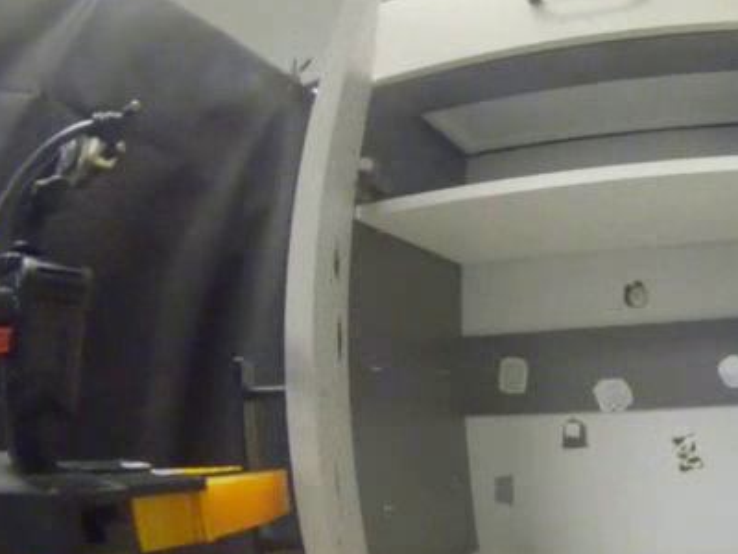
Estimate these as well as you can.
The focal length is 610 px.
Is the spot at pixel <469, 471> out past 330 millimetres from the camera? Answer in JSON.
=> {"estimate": true}
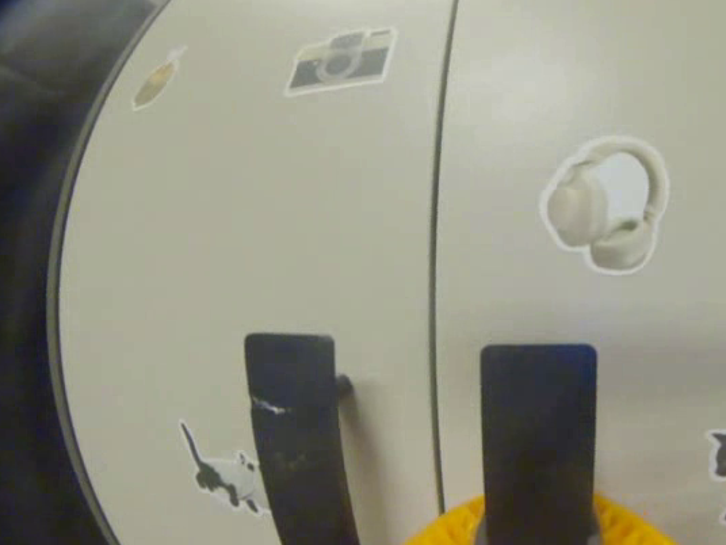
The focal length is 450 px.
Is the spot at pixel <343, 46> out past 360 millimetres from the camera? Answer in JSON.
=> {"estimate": false}
